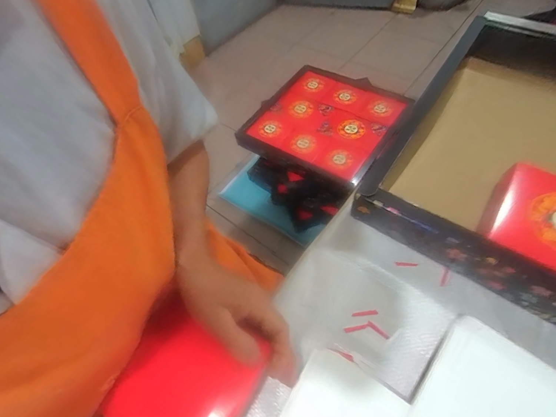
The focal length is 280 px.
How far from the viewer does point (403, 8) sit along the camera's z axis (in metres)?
1.788

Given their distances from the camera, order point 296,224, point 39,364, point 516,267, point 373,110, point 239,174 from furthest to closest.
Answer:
1. point 239,174
2. point 296,224
3. point 373,110
4. point 516,267
5. point 39,364

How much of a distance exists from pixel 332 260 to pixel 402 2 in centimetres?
215.5

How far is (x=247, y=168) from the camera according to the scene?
125.7cm

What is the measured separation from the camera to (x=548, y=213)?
0.298 metres

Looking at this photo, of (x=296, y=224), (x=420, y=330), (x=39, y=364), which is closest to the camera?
(x=39, y=364)

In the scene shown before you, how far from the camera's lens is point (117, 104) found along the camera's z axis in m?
0.170

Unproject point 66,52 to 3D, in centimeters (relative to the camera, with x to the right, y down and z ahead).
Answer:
(-11.3, -8.3, 14.8)

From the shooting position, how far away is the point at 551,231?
289 mm

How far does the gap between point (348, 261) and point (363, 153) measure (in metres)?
0.580

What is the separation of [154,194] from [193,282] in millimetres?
85

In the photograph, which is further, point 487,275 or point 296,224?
point 296,224

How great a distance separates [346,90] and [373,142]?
10.12 inches

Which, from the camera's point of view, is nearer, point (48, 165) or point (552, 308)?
point (48, 165)

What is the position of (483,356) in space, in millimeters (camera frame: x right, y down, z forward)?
(195, 140, 263)

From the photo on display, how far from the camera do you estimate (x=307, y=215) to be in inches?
41.62

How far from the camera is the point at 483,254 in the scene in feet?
0.909

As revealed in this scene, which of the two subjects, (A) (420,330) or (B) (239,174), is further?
(B) (239,174)

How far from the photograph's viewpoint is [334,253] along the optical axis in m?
0.345

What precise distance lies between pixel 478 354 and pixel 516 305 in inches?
3.20

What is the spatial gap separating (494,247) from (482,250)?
0.011m

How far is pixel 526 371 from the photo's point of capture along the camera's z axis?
250mm

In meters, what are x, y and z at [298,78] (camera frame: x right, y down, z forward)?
(0.080, -0.498, 1.067)
